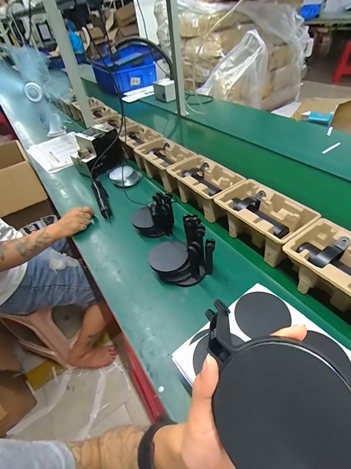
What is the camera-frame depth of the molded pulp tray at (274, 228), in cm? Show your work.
Edges: (214, 201), (285, 254)
Actual size across the line of sight ≈ 23.9 cm
Size in pixels = √((285 − 214)² + (254 − 201)²) = 89 px
Focal length ≈ 240 px
Depth = focal length × actual size / size in pixels = 240 × 23.9 / 89 = 64.4 cm
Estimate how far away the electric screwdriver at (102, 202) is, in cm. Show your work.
Edges: (94, 179), (110, 220)
Actual size across the line of sight ≈ 16.1 cm
Size in pixels = √((110 − 94)² + (220 − 179)²) = 44 px
Depth = focal length × actual size / size in pixels = 240 × 16.1 / 44 = 87.8 cm
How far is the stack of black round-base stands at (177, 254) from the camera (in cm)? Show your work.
Edges: (205, 227), (158, 276)
Actual size across the line of sight ≈ 16.2 cm
Size in pixels = √((205 − 158)² + (276 − 227)²) = 68 px
Depth = focal length × actual size / size in pixels = 240 × 16.2 / 68 = 57.2 cm
